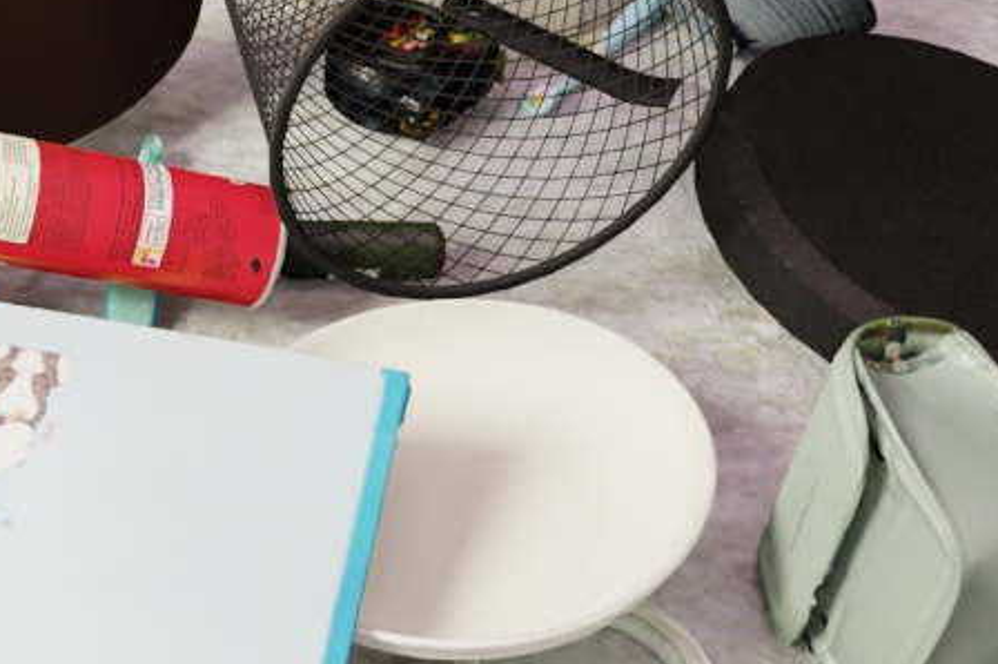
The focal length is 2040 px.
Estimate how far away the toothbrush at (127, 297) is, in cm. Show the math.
Opposite edges: (156, 133), (129, 323)
Physical span across the line of sight ≈ 8.0 cm
Span in pixels = √((156 − 129)² + (323 − 133)²) = 192 px
Distance = focal length × physical span / span in pixels = 2040 × 8.0 / 192 = 85.0 cm
